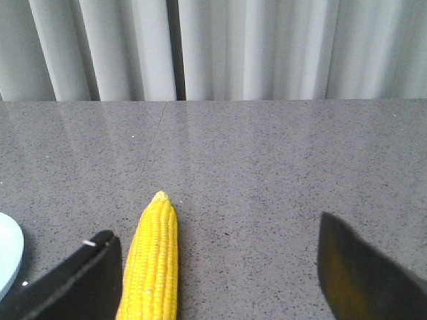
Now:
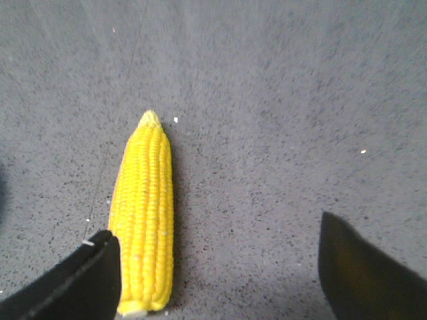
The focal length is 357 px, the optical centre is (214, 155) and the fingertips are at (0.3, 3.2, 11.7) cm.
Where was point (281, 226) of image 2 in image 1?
[269, 284]
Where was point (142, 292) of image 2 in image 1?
out of view
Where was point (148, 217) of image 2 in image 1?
[158, 263]
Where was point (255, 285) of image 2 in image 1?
out of view
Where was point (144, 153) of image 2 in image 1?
[156, 218]
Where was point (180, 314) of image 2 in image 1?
out of view
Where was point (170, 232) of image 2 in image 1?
[175, 279]
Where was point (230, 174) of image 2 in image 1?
[226, 243]
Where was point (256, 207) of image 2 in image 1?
[248, 268]
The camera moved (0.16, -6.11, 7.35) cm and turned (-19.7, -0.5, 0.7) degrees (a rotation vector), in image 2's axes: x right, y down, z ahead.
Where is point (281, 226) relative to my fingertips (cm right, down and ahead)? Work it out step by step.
Same point in image 1: (269, 284)
Lens distortion: small
Corrected for the turn = (269, 284) rotated by (19.7, 0.5, -0.7) degrees = (270, 155)
Shift in y = 155 - 226 = -71 px
Pixels from centre = 155 - 155 = 0 px
Depth = (focal length · move down - pixels from centre · move ahead) / shift = (357 · (-6.11) - 0 · 7.35) / (-71) = (-2181.27 - 0) / (-71) = -2181.27 / (-71) = 30.7 cm
Right of the camera = (x - centre x) · depth / focal length = (281 - 214) · 30.7 / 357 = 5.8 cm
Down from the camera = (y - centre y) · depth / focal length = (226 - 155) · 30.7 / 357 = 6.1 cm
Offset = (right, down, depth) - fingertips = (5.8, 6.1, 30.7) - (0.3, 3.2, 11.7) = (5.5, 2.9, 19.0) cm
Would the fingertips close on that exact spot? no
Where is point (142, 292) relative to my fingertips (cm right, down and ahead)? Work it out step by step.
Same point in image 1: out of view, so can't triangulate
Depth by eye ≈ 23.5 cm
Right of the camera = (x - centre x) · depth / focal length = (142 - 214) · 23.5 / 357 = -4.7 cm
Down from the camera = (y - centre y) · depth / focal length = (292 - 155) · 23.5 / 357 = 9.0 cm
Offset = (right, down, depth) - fingertips = (-4.7, 9.0, 23.5) - (0.3, 3.2, 11.7) = (-5.0, 5.8, 11.8) cm
Would the fingertips close on that exact spot? no
